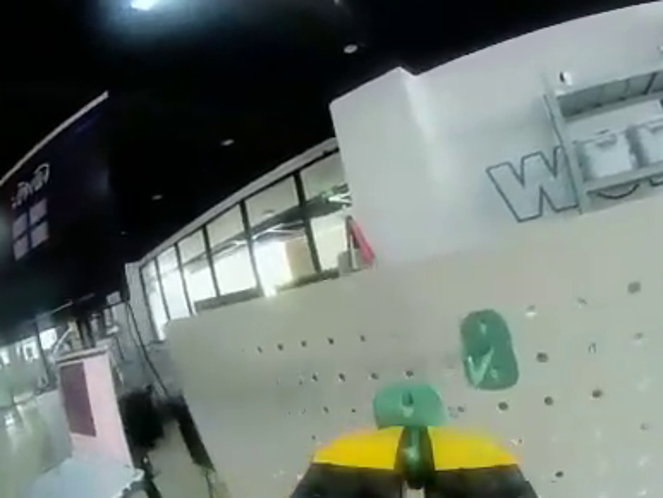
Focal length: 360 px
Operator: How far is the spot at pixel column 217, row 315 from the plate at column 662, row 368? Answer in mm. Format: JSON
Robot: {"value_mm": 324}
Operator: Depth comparison between the spot at pixel column 641, row 60 and the mounted green hook at column 486, row 349: which is farther? Format: JSON
Robot: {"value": "spot at pixel column 641, row 60"}
Operator: what is distance of the spot at pixel column 370, row 213 to the camera
Answer in mm. Format: JSON
Robot: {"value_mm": 2839}
Operator: As seen in the photo, which lies farther from the camera: the plate at column 662, row 368 or the spot at pixel column 359, row 258? Format: JSON
Robot: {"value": "spot at pixel column 359, row 258"}
Operator: Where along the depth axis is the spot at pixel column 528, row 462, counting from the camera? Answer in mm. Format: JSON
Robot: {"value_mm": 157}
